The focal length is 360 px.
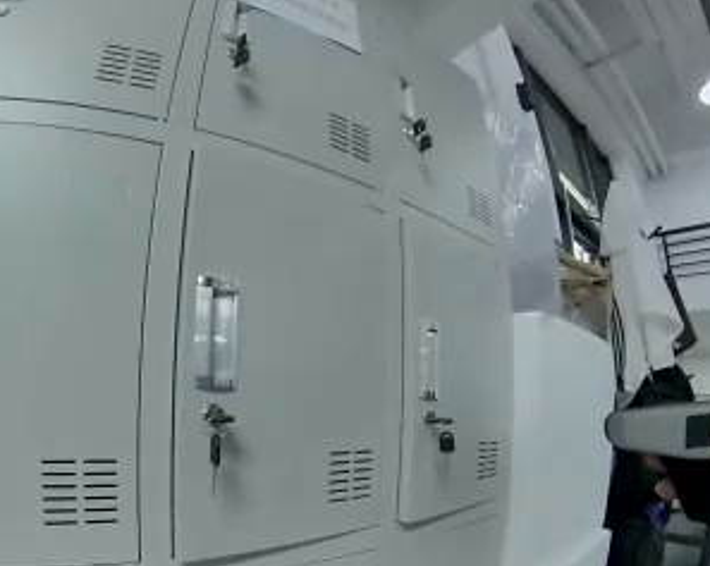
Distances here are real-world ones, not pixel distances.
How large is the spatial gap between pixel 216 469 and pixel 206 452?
0.065ft

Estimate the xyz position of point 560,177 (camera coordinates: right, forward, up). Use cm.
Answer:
(179.0, 319.6, 98.7)

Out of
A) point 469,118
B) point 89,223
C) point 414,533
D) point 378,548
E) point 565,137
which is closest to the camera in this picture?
point 89,223

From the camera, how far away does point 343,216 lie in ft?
1.57

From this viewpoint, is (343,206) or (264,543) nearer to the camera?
(264,543)

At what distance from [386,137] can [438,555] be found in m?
0.64

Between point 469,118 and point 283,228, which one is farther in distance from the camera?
point 469,118

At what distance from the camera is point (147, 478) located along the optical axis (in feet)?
0.82

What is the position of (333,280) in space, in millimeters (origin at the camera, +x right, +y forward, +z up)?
(-25, 439, 3)

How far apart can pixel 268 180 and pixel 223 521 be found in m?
0.38

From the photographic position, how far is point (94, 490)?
218 millimetres

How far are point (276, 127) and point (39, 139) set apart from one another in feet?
0.87

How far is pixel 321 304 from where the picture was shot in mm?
418

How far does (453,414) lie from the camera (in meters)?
0.52

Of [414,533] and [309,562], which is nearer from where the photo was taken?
[309,562]

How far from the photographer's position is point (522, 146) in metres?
1.12

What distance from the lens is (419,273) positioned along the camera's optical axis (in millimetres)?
541

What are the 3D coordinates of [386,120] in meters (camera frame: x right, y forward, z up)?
(0.053, 0.596, 0.259)

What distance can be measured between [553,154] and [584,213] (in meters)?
0.68

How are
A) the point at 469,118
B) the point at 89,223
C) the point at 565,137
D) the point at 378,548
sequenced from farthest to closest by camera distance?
the point at 565,137 → the point at 469,118 → the point at 378,548 → the point at 89,223

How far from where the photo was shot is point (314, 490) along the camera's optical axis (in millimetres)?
346

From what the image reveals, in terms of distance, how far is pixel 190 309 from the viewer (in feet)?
1.06

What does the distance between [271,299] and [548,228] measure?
38.82 inches
